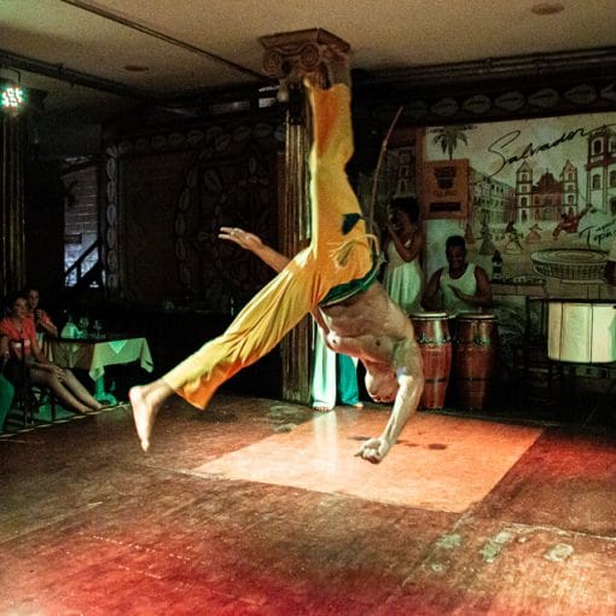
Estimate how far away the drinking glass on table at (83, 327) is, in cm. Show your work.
Endpoints: (84, 315), (84, 338)
True size ≈ 22.3 cm
Size in pixels = 338 - 315 = 23 px
Focal length ≈ 770 px
Distance from the camera = focal length * true size / size in pixels = 770 * 22.3 / 23 = 746.6 cm
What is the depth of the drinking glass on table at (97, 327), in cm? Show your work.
Endpoints: (97, 318), (98, 339)
True size ≈ 19.9 cm
Size in pixels = sqrt((98 - 97)^2 + (339 - 318)^2) = 21 px
Distance from the camera = focal length * true size / size in pixels = 770 * 19.9 / 21 = 729.7 cm
